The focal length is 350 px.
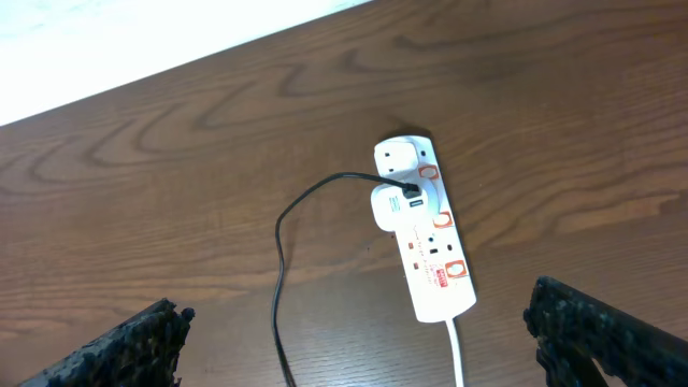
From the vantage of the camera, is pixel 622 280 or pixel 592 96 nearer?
pixel 622 280

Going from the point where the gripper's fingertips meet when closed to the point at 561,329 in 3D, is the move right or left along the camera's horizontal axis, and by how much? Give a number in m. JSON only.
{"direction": "right", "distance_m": 0.049}

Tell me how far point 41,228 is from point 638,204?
0.805 m

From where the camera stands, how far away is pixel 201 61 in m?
0.529

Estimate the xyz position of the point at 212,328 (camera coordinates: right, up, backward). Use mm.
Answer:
(-166, -176, -448)

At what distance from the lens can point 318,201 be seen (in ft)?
1.464

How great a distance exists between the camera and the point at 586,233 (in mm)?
372

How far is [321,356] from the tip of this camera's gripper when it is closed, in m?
0.355

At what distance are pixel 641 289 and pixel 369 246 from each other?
0.282 metres

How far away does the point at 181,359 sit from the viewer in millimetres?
450

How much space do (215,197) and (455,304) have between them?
1.096 ft

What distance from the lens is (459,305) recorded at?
364 millimetres

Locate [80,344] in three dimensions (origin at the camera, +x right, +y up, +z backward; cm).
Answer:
(-36.9, -21.6, -48.9)

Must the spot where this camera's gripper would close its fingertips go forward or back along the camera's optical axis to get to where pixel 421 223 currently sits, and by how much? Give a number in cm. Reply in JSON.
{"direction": "forward", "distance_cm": 29.1}

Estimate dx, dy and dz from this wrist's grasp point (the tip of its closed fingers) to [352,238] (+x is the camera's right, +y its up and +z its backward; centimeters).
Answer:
(1.4, -2.2, -33.3)

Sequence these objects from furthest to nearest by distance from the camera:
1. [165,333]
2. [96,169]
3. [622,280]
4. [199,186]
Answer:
1. [96,169]
2. [199,186]
3. [622,280]
4. [165,333]

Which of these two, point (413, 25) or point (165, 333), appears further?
point (413, 25)

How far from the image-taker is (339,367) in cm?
40.4

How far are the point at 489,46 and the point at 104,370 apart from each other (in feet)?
1.582

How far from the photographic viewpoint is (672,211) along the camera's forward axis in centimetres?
35.7

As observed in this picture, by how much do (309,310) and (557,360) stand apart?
1.230ft

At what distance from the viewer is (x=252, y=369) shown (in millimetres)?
427

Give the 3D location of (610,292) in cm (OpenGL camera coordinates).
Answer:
(27.9, -10.5, -35.7)

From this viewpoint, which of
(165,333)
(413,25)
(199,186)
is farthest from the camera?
(199,186)

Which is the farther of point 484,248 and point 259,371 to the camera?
point 259,371

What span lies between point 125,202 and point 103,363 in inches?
20.61

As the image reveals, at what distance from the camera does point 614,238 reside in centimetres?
36.5
